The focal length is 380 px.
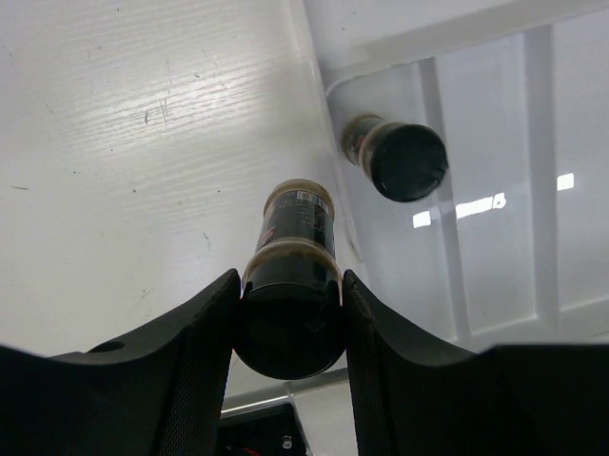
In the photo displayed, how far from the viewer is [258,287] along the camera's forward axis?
12.0cm

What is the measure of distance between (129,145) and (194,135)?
0.164ft

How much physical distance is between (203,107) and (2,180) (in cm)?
16.6

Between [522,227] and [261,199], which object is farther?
[522,227]

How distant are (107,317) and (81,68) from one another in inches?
8.15

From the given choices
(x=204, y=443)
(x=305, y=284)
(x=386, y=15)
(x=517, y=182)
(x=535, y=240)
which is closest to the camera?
(x=204, y=443)

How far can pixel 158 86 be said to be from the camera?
27.0cm

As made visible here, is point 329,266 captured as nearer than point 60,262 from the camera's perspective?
Yes

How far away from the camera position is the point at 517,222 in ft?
1.064

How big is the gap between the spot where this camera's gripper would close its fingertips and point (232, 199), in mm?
168

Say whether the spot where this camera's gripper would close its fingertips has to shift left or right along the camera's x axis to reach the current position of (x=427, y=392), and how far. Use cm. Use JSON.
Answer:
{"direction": "right", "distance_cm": 2.3}

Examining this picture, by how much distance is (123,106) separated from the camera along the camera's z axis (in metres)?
0.273

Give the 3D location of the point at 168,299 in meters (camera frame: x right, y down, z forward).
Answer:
(-0.121, 0.061, 0.332)

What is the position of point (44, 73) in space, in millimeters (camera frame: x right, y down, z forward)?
(-184, -112, 262)

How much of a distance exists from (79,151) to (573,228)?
41.8cm

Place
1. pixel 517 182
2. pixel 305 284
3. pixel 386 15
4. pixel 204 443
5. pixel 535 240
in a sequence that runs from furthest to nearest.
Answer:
pixel 535 240
pixel 517 182
pixel 386 15
pixel 305 284
pixel 204 443

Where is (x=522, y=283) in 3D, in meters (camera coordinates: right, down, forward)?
(0.204, 0.049, 0.347)

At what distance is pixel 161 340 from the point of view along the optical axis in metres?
0.078

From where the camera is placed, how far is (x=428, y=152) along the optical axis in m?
0.190

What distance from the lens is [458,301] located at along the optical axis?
1.146 feet

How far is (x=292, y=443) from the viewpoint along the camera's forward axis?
0.395 meters

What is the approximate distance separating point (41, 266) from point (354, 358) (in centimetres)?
31.2

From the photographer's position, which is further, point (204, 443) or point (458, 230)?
point (458, 230)

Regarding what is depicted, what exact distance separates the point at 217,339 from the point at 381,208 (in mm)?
227

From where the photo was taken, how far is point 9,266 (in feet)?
1.017

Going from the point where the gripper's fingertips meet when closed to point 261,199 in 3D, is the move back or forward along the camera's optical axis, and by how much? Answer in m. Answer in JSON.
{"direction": "forward", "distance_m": 0.156}

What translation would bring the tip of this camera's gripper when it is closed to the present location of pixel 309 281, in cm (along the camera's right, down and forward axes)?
(0.8, -0.1, -2.9)
